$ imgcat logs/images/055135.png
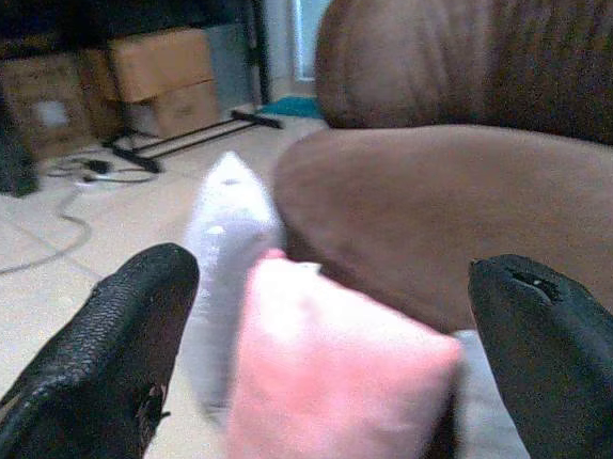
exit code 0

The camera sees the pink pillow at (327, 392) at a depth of 415 millimeters.
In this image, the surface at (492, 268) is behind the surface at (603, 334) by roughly 25 millimeters.
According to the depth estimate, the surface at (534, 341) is 76 millimeters from the camera.
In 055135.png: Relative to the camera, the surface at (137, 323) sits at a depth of 67 millimeters.
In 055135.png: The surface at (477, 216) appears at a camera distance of 478 millimeters.
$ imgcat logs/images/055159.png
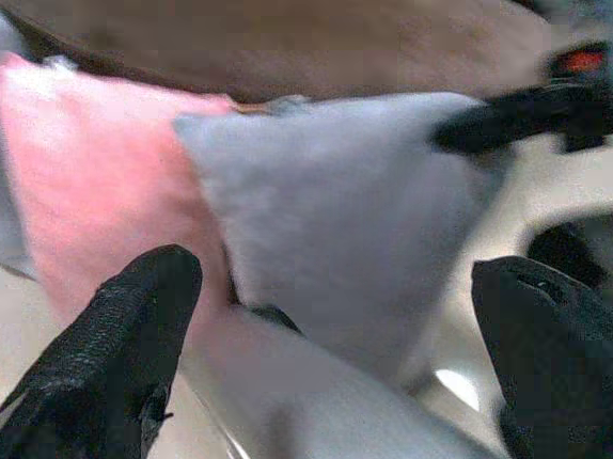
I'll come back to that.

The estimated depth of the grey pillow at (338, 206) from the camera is 368 millimeters.
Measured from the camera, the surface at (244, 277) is 414 millimeters away.
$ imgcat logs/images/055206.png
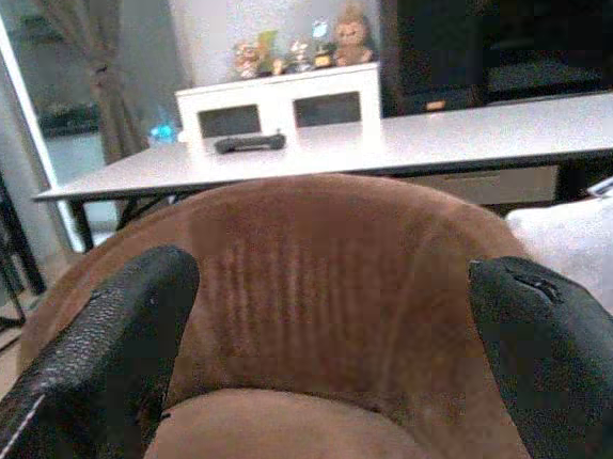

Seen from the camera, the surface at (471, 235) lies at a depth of 619 millimeters.
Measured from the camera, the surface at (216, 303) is 788 millimeters away.
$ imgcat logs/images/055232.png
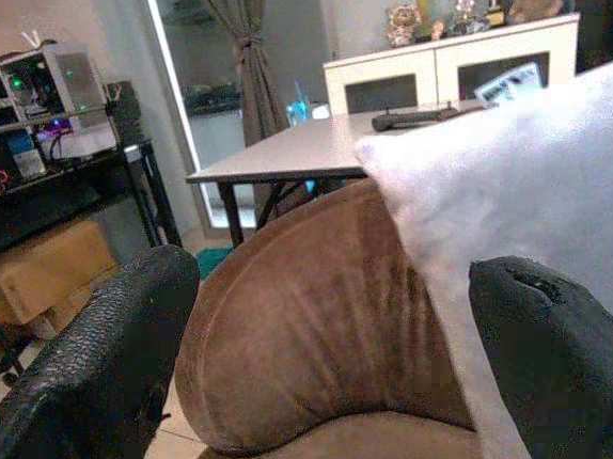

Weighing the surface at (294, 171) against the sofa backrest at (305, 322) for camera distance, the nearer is the sofa backrest at (305, 322).
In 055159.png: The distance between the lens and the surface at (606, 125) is 262 millimeters.
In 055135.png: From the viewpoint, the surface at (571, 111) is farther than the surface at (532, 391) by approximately 660 millimeters.
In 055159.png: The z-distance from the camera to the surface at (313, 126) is 339 millimeters.
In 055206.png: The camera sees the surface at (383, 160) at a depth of 920 millimeters.
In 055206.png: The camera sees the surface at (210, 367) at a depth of 810 millimeters.
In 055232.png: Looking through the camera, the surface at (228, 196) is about 1043 millimeters away.
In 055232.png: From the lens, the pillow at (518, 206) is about 236 millimeters away.
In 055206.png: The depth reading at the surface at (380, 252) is 691 millimeters.
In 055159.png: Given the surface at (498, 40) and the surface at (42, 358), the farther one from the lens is the surface at (498, 40).
